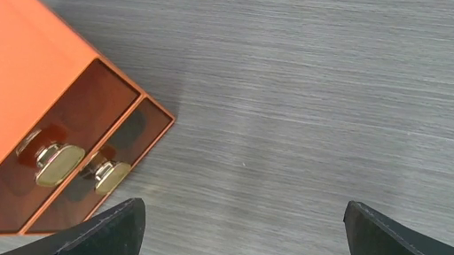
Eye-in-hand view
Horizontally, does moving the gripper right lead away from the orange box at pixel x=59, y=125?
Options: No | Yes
Yes
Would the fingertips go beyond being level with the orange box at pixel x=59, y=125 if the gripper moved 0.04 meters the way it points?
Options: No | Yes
No
